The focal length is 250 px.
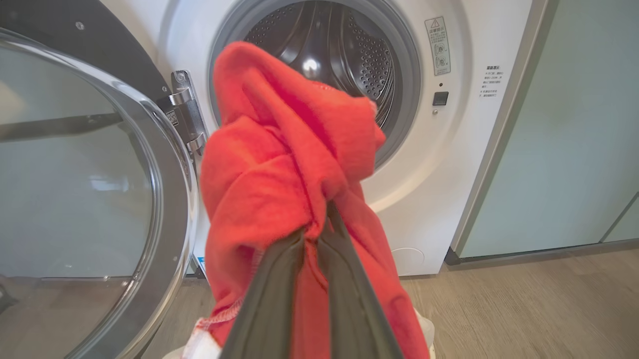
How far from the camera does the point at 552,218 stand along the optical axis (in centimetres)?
55.2

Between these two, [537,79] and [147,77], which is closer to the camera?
[147,77]

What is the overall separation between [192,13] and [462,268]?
839mm

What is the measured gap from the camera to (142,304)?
0.278 m

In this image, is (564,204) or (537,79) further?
(564,204)

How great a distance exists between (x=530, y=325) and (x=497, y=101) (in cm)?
54.3

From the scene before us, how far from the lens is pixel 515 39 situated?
0.333m

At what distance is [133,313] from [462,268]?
75.7 cm

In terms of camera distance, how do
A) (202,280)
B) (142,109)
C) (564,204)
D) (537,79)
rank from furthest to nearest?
(202,280) > (564,204) > (537,79) > (142,109)

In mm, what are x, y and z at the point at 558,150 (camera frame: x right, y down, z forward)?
(458, -45, 446)

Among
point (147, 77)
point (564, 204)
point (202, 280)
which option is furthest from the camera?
point (202, 280)

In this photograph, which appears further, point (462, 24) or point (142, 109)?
point (462, 24)

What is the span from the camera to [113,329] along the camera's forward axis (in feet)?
0.822

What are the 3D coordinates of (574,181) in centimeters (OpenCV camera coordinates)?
(54.4, 1.7, 49.2)

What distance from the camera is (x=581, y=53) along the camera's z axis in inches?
13.71

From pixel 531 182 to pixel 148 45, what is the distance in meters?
0.712

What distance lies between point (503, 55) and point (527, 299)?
2.011 feet

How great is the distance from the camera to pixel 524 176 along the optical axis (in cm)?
47.5

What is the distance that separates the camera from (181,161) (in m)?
0.261

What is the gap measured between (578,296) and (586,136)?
45.2 centimetres

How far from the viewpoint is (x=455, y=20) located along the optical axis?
33.0cm

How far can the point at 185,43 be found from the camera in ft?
1.124

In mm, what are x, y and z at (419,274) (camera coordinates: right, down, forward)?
(270, 267, 645)
